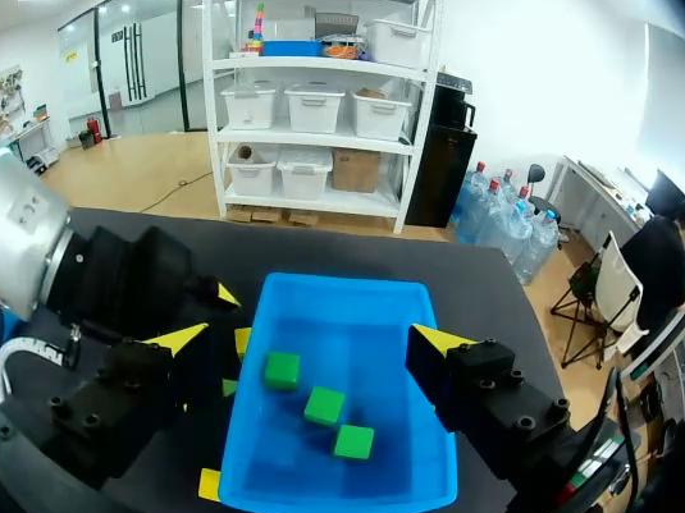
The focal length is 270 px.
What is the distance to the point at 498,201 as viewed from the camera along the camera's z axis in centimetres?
137.5

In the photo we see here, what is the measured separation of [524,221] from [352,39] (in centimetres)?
131.4

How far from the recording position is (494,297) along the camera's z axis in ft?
1.234

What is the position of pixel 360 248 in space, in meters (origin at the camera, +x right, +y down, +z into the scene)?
(0.028, -0.012, 0.428)

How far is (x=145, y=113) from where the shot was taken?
2511 mm

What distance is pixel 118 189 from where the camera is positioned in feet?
5.641

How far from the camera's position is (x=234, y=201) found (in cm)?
155.1

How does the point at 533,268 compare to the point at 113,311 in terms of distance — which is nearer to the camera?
the point at 113,311

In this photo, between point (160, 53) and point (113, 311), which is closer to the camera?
point (113, 311)

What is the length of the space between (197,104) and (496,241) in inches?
132.70

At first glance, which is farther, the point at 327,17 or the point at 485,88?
the point at 485,88

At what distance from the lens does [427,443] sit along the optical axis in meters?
0.189

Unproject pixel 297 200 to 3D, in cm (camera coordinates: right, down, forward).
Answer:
(-26.3, -33.2, 156.0)

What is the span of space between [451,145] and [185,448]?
1.653 meters

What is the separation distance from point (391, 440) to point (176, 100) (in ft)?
12.252

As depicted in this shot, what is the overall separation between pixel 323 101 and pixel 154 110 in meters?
2.948

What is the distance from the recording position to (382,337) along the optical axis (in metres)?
0.307

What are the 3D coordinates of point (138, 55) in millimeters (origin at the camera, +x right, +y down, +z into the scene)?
(-2486, -2460, 1904)

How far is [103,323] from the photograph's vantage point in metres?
0.118

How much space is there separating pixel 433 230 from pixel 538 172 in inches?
35.54

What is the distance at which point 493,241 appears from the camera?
1336 millimetres

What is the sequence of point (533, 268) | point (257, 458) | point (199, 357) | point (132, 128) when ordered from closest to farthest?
1. point (199, 357)
2. point (257, 458)
3. point (533, 268)
4. point (132, 128)

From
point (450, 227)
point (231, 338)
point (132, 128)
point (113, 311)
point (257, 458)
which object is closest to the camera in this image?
point (113, 311)
